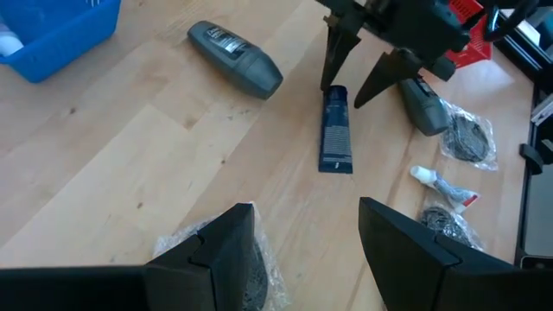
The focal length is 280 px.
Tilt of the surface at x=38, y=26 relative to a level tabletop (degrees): 1
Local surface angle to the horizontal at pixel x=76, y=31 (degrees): 80
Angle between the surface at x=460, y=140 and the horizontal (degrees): 5
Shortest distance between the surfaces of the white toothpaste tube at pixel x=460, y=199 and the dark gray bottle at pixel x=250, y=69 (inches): 8.1
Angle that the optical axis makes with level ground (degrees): 62
